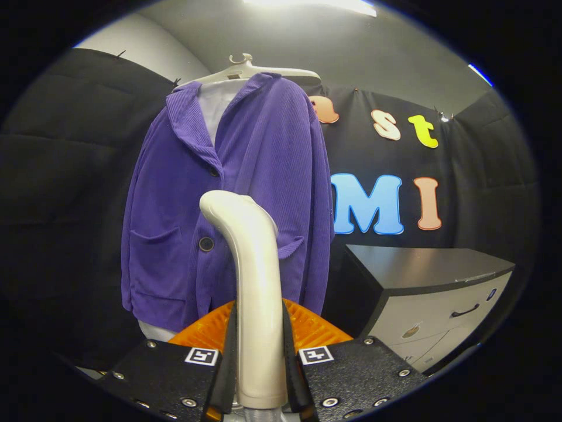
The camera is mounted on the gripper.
From the camera's viewpoint, the closer of pixel (x=294, y=254) and pixel (x=349, y=346) is pixel (x=349, y=346).
The range from the camera to pixel (x=409, y=261) is 13.2 inches.
Out of pixel (x=369, y=225) and pixel (x=150, y=247), closest to the camera is pixel (x=150, y=247).
Pixel (x=202, y=79) is at a depth of 13.7 inches.
The distance from the camera to pixel (x=331, y=227) is 11.4 inches.
